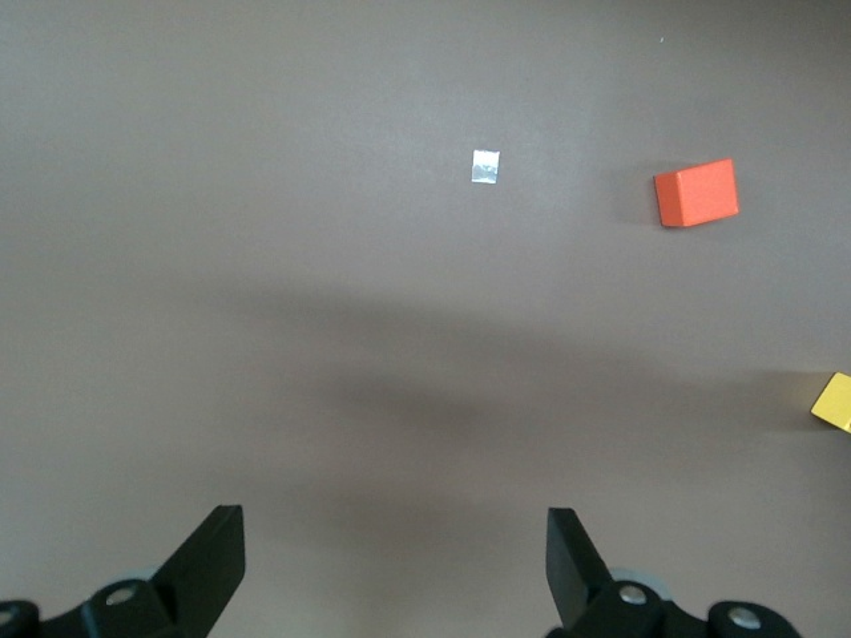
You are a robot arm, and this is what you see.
How far should the hand move laterally to line up with the orange cube?
A) right by 24 centimeters
B) left by 24 centimeters
A) right by 24 centimeters
The orange cube: how far in front of the fingers, along the direction the hand points?
A) 30 centimeters
B) 7 centimeters
C) 65 centimeters
D) 14 centimeters
A) 30 centimeters
